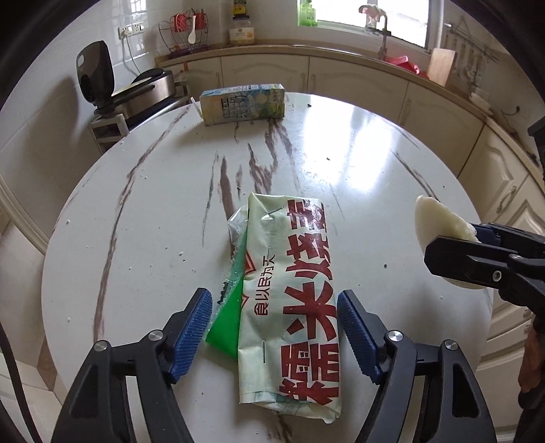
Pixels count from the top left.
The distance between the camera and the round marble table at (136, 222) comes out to 19.2 centimeters.
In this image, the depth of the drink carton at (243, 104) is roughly 28.4 centimeters.
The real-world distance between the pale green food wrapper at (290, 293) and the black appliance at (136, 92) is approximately 93.4 centimeters.
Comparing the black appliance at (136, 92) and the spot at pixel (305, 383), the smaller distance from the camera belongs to the spot at pixel (305, 383).
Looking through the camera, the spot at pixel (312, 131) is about 29.9 centimeters away.
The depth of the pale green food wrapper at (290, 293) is 11.0 centimeters.
